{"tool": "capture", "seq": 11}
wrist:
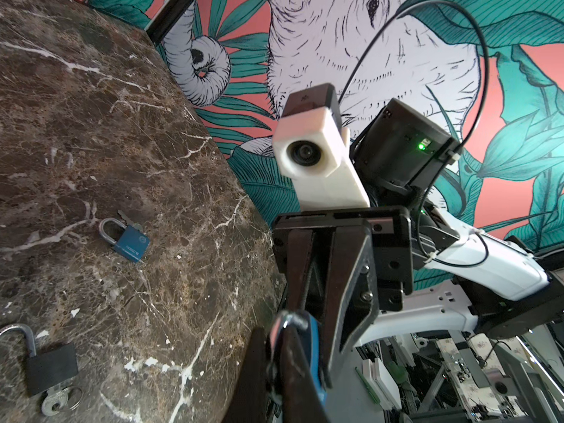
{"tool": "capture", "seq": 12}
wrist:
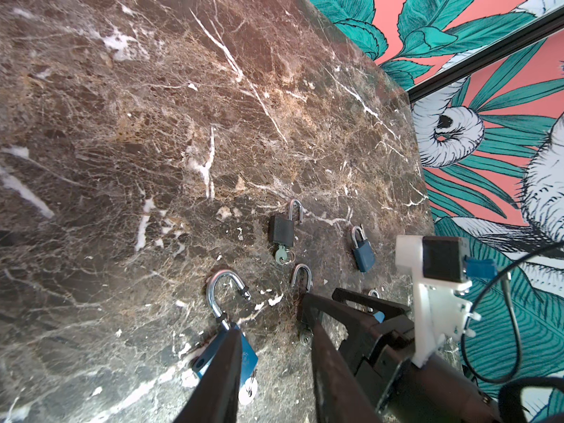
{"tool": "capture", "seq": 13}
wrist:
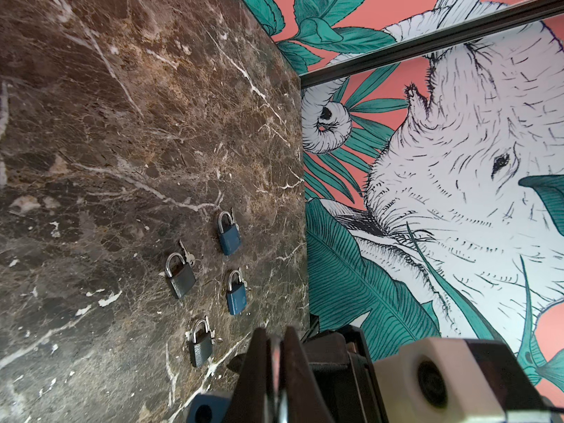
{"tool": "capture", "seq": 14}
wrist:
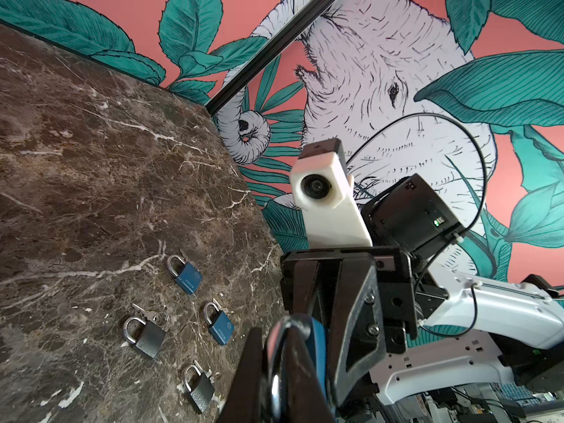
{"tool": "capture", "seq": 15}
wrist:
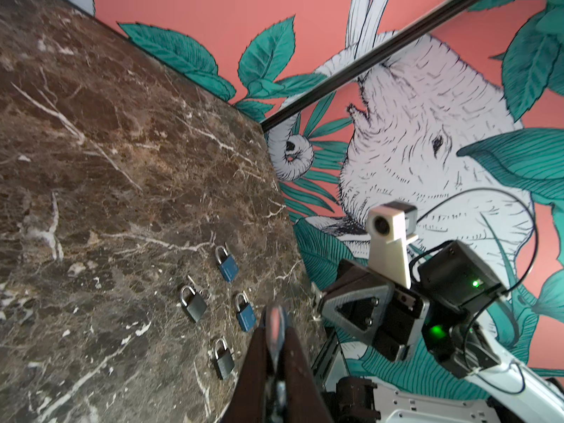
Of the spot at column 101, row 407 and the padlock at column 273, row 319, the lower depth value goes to the padlock at column 273, row 319.
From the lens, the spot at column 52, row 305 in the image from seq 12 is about 14.1 cm away.
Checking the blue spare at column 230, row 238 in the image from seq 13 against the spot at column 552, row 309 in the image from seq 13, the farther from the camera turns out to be the spot at column 552, row 309 in the image from seq 13.
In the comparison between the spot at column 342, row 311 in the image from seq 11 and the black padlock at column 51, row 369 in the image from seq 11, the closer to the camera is the spot at column 342, row 311 in the image from seq 11.
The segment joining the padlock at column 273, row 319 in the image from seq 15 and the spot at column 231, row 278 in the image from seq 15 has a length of 37.3 cm.
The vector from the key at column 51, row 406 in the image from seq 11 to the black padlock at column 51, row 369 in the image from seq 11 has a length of 2.8 cm.
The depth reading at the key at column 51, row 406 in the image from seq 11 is 20.1 cm.
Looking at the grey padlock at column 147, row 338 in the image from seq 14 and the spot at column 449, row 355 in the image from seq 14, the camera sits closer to the grey padlock at column 147, row 338 in the image from seq 14.
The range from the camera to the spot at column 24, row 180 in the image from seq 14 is 25.6 cm.
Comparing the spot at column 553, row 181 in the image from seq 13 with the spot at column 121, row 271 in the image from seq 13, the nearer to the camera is the spot at column 121, row 271 in the image from seq 13.
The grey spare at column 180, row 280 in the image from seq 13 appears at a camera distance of 28.5 cm.
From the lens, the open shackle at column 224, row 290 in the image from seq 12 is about 21.8 cm away.
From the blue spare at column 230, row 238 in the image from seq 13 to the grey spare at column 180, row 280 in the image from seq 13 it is 10.1 cm.
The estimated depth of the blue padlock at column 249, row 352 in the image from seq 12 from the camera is 20.9 cm.
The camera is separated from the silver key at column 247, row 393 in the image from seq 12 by 21.2 cm.
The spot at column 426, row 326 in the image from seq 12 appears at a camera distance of 18.8 cm.
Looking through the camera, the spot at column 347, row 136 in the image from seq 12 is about 41.9 cm away.
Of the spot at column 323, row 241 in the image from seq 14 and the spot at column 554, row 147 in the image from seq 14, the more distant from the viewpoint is the spot at column 554, row 147 in the image from seq 14.
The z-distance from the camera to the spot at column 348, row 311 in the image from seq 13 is 74.7 cm.
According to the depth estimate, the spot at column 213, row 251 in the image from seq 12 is 21.6 cm from the camera.
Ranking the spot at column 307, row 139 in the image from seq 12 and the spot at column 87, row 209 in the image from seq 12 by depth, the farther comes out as the spot at column 307, row 139 in the image from seq 12.
